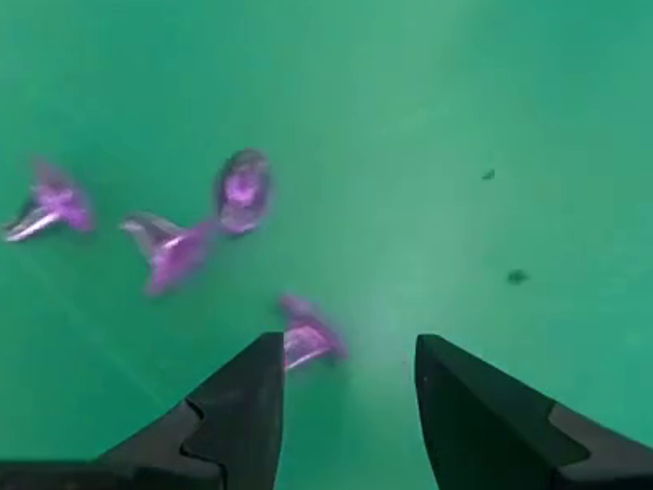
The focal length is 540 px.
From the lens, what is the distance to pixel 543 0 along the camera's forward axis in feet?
0.594

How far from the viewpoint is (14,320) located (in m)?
0.133

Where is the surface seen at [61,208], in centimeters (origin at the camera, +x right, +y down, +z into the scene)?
(-7.1, -1.0, 14.1)

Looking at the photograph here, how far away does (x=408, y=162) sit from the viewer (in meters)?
0.161

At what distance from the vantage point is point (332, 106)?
0.160m

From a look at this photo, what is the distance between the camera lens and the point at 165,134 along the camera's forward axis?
15.0cm

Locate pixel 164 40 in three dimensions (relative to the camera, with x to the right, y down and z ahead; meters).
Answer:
(-0.048, -0.060, 0.155)

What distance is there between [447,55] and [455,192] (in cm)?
4.4

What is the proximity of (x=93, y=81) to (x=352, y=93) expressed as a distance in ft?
0.245

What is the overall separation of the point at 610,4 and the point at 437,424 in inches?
6.48

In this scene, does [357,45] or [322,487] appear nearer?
[322,487]

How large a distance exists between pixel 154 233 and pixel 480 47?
116 mm

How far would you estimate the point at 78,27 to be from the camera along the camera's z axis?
0.152 metres

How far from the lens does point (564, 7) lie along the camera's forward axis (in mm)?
182

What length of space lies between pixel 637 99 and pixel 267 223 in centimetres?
12.8

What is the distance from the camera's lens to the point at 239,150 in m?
0.152

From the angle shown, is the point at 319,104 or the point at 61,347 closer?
the point at 61,347

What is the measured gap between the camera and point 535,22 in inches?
7.04

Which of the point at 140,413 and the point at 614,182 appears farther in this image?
the point at 614,182

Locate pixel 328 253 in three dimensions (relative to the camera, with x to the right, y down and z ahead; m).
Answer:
(0.000, 0.002, 0.152)

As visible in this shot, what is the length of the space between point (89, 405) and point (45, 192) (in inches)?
2.28
